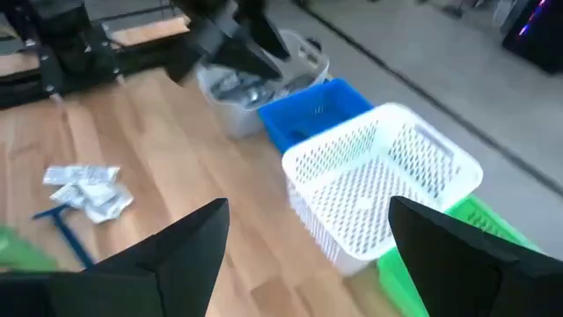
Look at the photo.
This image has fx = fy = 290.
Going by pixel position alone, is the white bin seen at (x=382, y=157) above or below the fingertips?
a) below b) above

b

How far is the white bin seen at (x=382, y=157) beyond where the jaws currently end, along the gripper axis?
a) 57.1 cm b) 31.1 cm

b

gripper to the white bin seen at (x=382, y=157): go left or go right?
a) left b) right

b

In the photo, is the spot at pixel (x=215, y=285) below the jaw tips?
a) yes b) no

a

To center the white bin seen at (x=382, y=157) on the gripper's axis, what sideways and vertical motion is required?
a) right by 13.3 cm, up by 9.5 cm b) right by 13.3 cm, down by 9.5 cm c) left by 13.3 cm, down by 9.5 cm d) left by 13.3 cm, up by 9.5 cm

b

